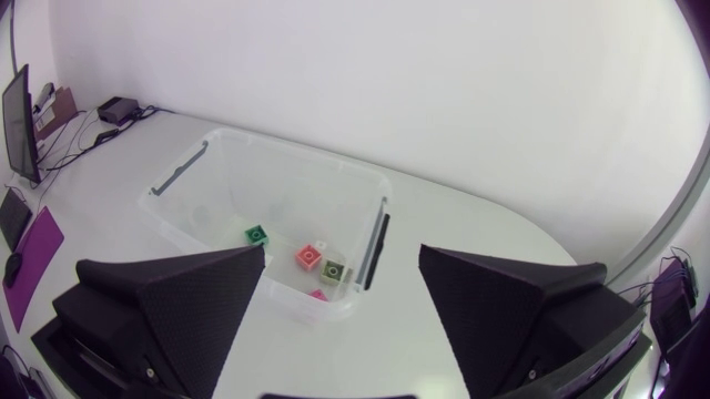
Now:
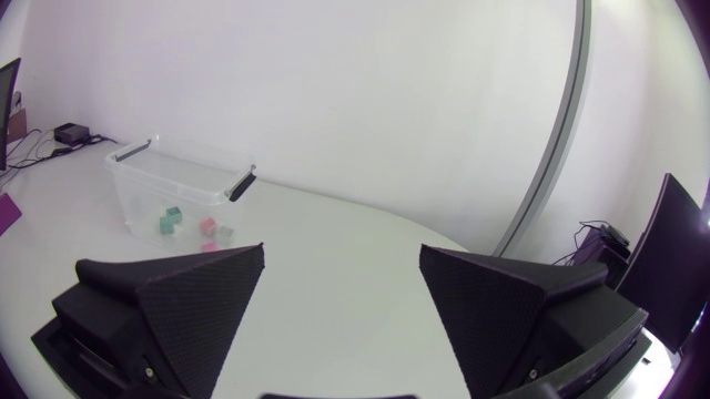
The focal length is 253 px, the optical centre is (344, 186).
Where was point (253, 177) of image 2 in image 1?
[387, 222]
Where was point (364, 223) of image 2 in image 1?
[494, 233]
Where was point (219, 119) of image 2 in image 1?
[307, 82]
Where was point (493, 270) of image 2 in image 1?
on the gripper
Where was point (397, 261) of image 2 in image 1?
hidden
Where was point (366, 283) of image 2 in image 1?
hidden
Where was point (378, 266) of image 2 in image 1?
hidden
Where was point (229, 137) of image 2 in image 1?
[323, 107]
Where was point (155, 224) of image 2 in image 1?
hidden
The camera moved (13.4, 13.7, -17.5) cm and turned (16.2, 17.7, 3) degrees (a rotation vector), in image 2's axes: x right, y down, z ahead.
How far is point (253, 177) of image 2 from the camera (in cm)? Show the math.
Match in image 1: (387, 222)
Lens distortion: small
With the camera's turn undone = (387, 222) rotated by (-16.2, -17.7, -3) degrees = (312, 300)
Disparity in y = 300 - 177 = 123 px
Pixels from centre = 300 - 186 = 114 px
Depth = (focal length × move down - pixels from centre × move ahead) / disparity = (253 × 13.7 - 114 × (-17.5)) / 123 = (3466.1 - (-1995)) / 123 = 5461.1 / 123 = 44.4 cm
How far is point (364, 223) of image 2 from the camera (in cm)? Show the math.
Match in image 1: (494, 233)
Lens distortion: too large to triangulate
Depth by eye ≈ 70.5 cm
